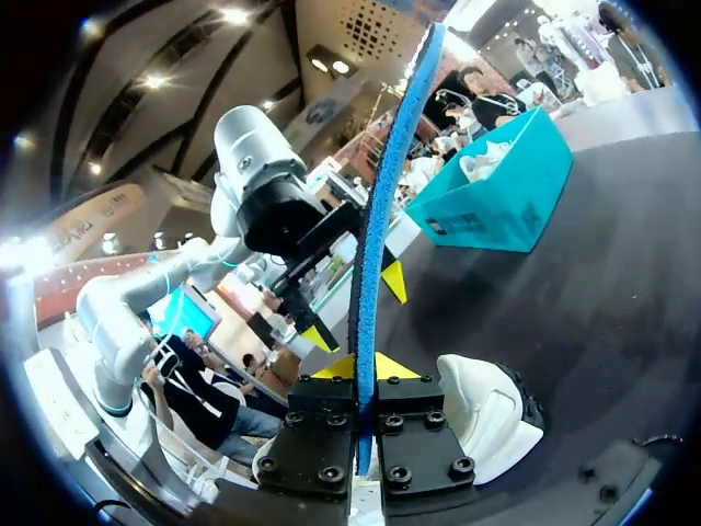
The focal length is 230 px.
Question: what depth is the point at (560, 300) at
A: 11.3 centimeters B: 20.2 centimeters
Answer: B

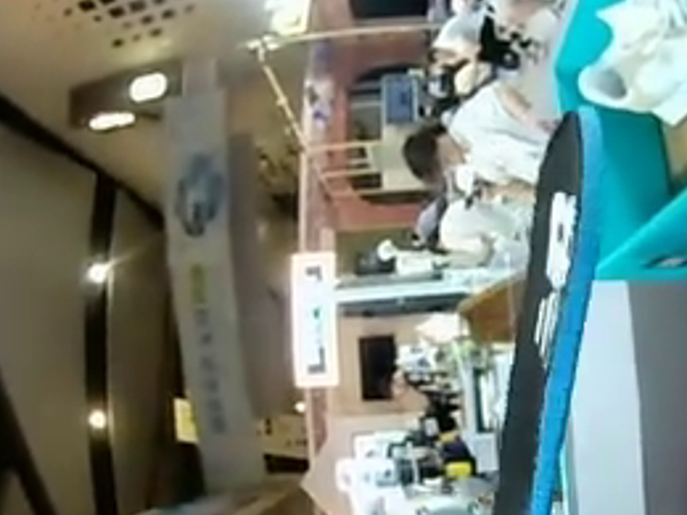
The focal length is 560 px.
Question: what depth is the point at (622, 30) at
A: 48.0 centimeters B: 100.3 centimeters
Answer: A

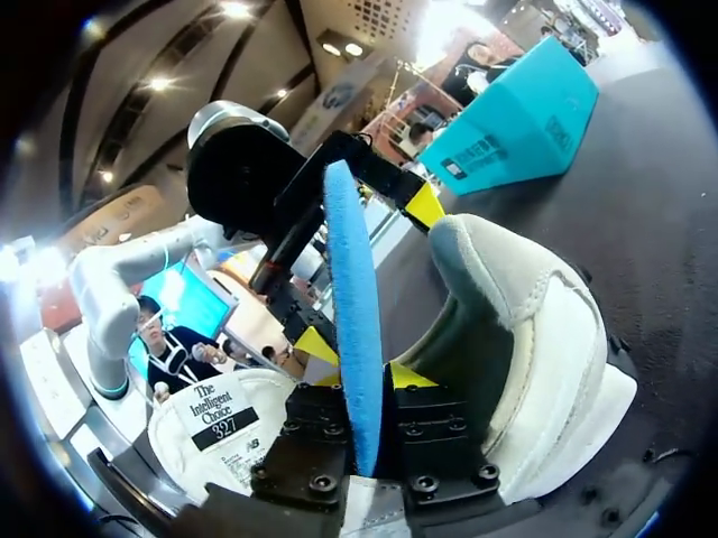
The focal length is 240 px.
Question: what depth is the point at (445, 258) at
A: 26.4 centimeters B: 46.9 centimeters C: 14.8 centimeters D: 8.3 centimeters
Answer: D

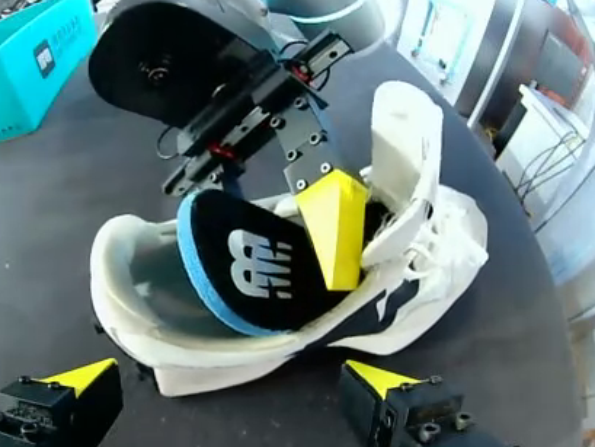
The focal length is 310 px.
Question: what depth is the point at (111, 210) at
A: 11.7 centimeters B: 24.0 centimeters C: 5.7 centimeters D: 49.3 centimeters
Answer: B

